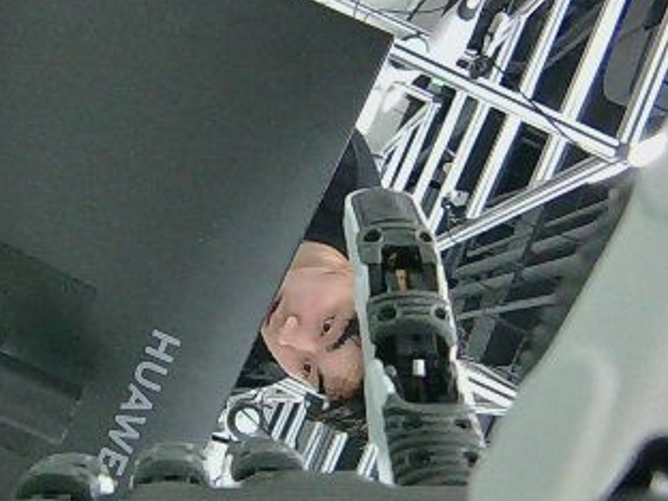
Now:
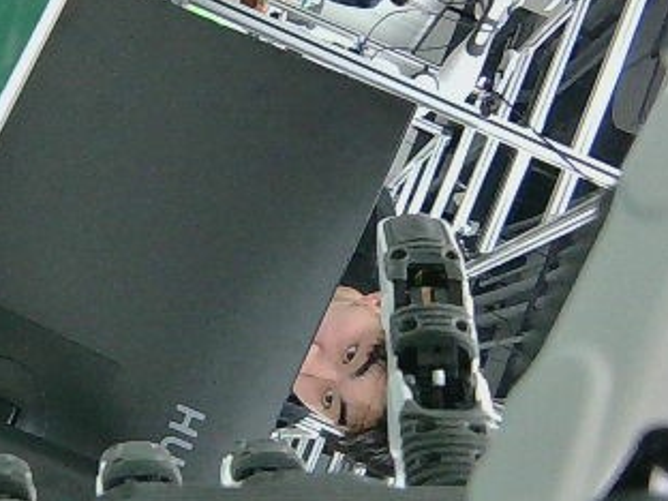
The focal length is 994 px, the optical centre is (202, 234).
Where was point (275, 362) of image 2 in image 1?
[252, 292]
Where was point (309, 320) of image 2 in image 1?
[286, 249]
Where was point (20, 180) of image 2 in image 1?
[1, 107]
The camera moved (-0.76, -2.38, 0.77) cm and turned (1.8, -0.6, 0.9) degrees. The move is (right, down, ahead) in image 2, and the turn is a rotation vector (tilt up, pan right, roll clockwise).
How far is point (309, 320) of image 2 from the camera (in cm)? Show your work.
Match in image 1: (286, 249)
Lens distortion: small
Corrected for the turn = (286, 249) rotated by (-1.8, 0.6, -0.9) degrees = (297, 279)
Parallax in y = 279 − 320 = -41 px
Pixels from centre = 279 − 234 = 45 px
Depth = (focal length × move down − pixels from centre × move ahead) ÷ parallax = (994 × (-2.38) − 45 × 0.77) ÷ (-41) = (-2365.72 − 34.65) ÷ (-41) = -2400.37 ÷ (-41) = 58.5 cm
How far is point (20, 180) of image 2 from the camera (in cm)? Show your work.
Match in image 1: (1, 107)
Lens distortion: small
Corrected for the turn = (1, 107) rotated by (-1.8, 0.6, -0.9) degrees = (11, 142)
Parallax in y = 142 − 180 = -38 px
Pixels from centre = 142 − 234 = -92 px
Depth = (focal length × move down − pixels from centre × move ahead) ÷ parallax = (994 × (-2.38) − (-92) × 0.77) ÷ (-38) = (-2365.72 − (-70.84)) ÷ (-38) = -2294.88 ÷ (-38) = 60.4 cm
